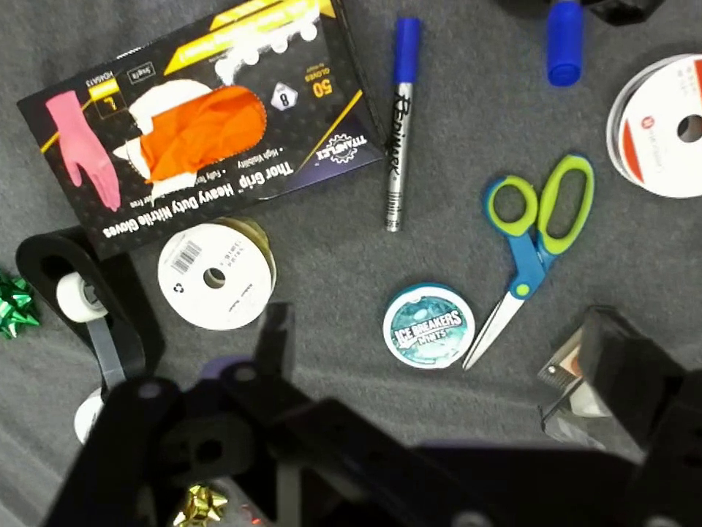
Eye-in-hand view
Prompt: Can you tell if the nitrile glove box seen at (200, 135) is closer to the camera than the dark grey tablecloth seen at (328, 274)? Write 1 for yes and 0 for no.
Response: 1

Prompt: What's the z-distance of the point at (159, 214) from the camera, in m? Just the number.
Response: 0.404

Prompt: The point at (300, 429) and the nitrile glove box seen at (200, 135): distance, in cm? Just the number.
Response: 32.1

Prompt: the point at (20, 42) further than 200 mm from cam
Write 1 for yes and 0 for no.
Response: 1

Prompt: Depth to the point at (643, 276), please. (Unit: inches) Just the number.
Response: 18.2

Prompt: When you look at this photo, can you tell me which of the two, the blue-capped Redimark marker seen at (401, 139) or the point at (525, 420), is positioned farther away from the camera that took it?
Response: point at (525, 420)

